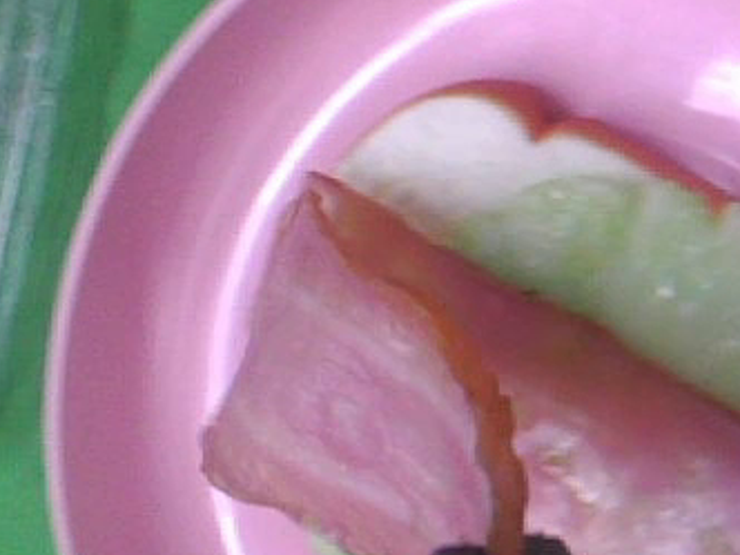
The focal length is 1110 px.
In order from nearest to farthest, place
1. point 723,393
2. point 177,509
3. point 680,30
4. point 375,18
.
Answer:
point 723,393 → point 680,30 → point 375,18 → point 177,509

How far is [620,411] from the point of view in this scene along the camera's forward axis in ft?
0.599

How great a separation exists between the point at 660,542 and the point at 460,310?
5.2 cm

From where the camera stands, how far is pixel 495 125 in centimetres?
20.2

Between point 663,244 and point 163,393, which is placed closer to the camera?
point 663,244

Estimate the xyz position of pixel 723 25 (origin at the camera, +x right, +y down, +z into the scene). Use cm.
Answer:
(6.3, -4.5, 19.6)

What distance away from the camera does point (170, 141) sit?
0.770 feet

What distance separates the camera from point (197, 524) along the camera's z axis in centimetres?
24.8

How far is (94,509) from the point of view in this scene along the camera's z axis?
24.1cm

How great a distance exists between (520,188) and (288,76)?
0.200 feet

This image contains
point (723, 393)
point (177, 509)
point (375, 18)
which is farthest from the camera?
point (177, 509)

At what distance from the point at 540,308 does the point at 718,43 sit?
58 millimetres

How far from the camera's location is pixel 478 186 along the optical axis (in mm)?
201

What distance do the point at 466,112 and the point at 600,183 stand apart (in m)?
0.030

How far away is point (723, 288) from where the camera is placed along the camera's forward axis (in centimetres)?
17.9

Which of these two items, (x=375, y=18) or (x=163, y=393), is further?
(x=163, y=393)

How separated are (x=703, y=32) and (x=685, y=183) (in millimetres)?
31

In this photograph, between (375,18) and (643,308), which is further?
(375,18)

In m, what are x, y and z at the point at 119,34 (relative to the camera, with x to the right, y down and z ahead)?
(-0.058, -0.056, 0.271)

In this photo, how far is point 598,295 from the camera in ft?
0.616

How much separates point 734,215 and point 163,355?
0.129 meters

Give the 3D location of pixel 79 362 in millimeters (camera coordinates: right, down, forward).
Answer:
(-61, 18, 241)

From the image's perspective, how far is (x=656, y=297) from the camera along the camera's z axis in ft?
0.603
